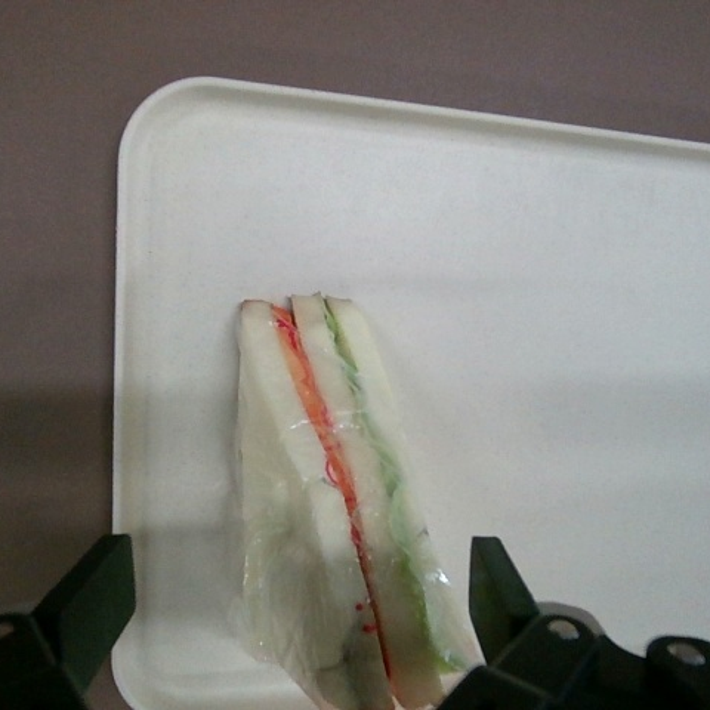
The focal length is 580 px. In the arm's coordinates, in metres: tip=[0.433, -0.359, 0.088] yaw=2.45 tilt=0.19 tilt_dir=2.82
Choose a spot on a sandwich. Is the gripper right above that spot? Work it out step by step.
Sandwich: at (329, 487)
Spot straight below the gripper: (299, 521)
Gap right in the picture: about 0.010 m
Gap up in the picture: about 0.010 m
Picture right, in the arm's axes = (cos(yaw), sin(yaw)) = (cos(2.45), sin(2.45)) = (-0.770, 0.638)
Picture up, in the arm's axes = (-sin(yaw), cos(yaw)) = (-0.638, -0.770)
Move = gap right * picture right + gap up * picture up = 0.010 * (-0.770, 0.638) + 0.010 * (-0.638, -0.770) = (-0.014, -0.001) m
New position = tip + move = (0.433, -0.359) + (-0.014, -0.001) = (0.419, -0.360) m
Length of the move = sqrt((-0.014)^2 + (-0.001)^2) = 0.014 m
Lined up (within 0.02 m)? 0.014 < 0.02, so yes
